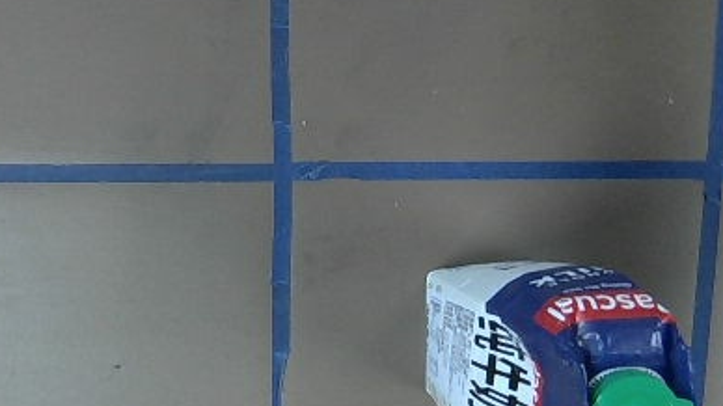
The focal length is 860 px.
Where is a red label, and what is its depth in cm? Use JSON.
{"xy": [561, 311], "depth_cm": 32.2}
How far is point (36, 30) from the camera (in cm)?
46.1
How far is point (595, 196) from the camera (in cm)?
47.9
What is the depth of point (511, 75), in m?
0.467
